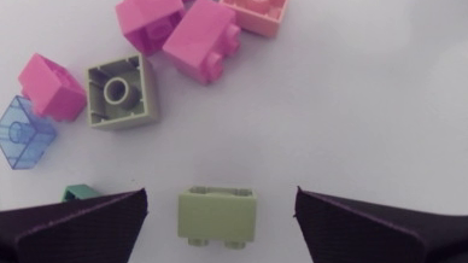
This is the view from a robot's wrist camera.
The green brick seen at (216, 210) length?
around 30 millimetres

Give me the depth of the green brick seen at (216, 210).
around 105 millimetres

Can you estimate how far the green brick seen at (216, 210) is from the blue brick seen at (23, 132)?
around 116 millimetres

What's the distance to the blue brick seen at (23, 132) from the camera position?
around 127 millimetres

